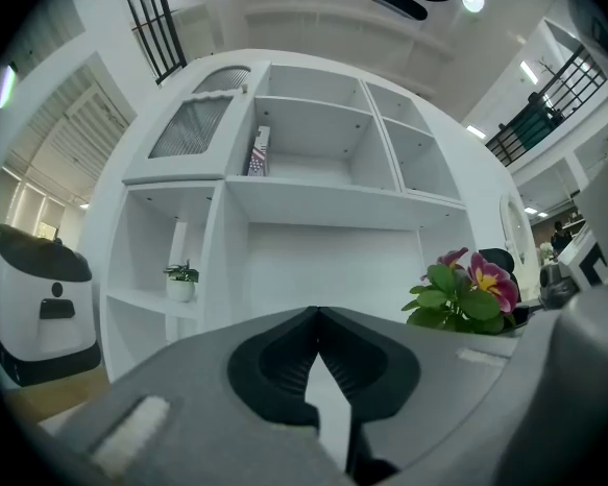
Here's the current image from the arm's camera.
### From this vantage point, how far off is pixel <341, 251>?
approximately 56.8 cm

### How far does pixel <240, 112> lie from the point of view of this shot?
approximately 32.1 cm

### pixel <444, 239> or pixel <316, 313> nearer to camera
pixel <316, 313>

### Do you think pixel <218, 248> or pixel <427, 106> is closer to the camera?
pixel <218, 248>

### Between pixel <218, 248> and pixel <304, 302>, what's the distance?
approximately 35.1 cm

